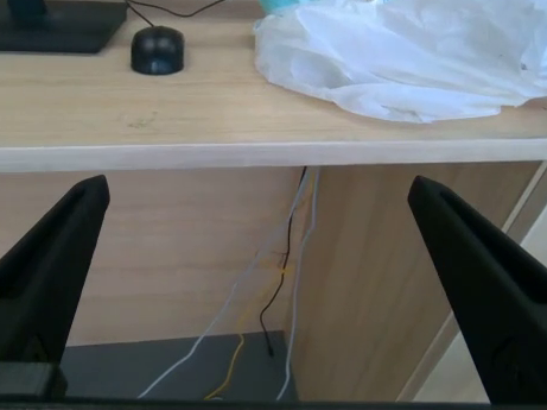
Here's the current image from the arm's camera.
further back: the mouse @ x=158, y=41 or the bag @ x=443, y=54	The mouse.
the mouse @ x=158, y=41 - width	2 inches.
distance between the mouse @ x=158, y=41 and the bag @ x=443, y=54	10 inches.
